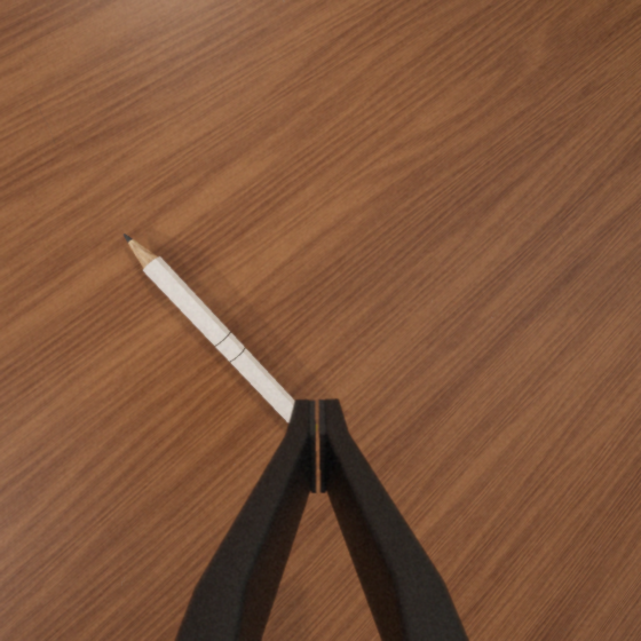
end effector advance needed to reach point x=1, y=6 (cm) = 9.8
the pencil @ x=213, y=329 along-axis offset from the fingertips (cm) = 5.7
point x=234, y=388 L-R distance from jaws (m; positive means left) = +0.037
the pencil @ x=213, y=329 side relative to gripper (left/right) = left
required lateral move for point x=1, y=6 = left
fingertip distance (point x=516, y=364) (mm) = 158
